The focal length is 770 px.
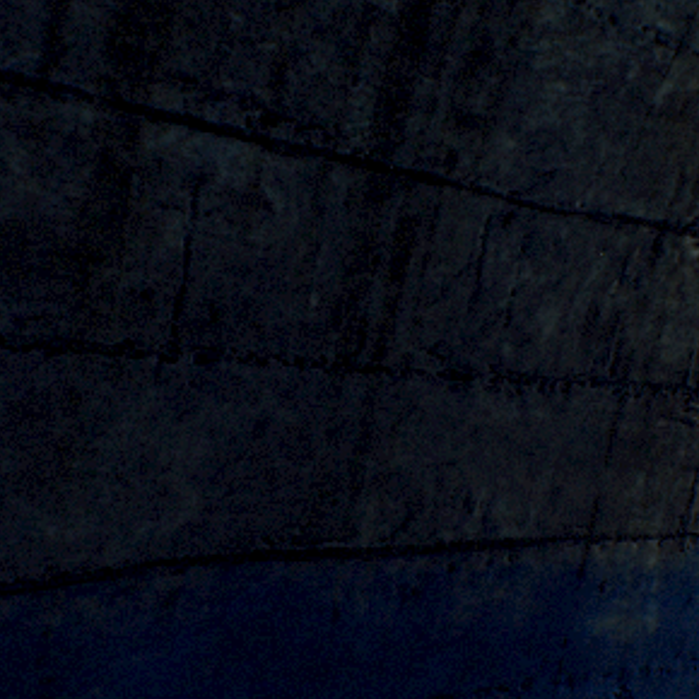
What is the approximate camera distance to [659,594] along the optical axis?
177cm

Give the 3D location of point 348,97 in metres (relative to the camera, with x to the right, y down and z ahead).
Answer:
(0.00, -0.38, 1.18)

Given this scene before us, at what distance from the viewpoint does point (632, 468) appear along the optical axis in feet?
5.44

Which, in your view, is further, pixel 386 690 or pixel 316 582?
pixel 386 690

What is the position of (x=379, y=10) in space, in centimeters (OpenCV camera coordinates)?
(5, -50, 115)

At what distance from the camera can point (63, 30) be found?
0.96m

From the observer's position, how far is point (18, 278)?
1014 millimetres

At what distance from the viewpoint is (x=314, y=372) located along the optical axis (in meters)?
1.29

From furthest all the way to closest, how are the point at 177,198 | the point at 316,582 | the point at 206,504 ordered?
the point at 316,582
the point at 206,504
the point at 177,198

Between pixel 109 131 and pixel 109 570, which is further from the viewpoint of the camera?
pixel 109 570

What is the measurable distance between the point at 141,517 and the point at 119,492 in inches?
2.2

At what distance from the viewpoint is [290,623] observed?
136 cm

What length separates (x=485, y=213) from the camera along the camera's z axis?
136 cm

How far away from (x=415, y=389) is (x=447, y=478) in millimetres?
197

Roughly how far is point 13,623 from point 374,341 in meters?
0.69

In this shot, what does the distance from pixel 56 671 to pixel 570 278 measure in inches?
43.6

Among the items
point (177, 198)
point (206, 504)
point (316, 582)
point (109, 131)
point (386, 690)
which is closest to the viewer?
point (109, 131)

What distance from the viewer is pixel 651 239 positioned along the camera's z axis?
5.05 ft

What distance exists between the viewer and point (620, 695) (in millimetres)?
1782

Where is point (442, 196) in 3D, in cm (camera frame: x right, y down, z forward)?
(16, -26, 131)

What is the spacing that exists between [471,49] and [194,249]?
0.55 m

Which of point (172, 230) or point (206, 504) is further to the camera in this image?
point (206, 504)

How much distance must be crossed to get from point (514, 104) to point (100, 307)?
75cm
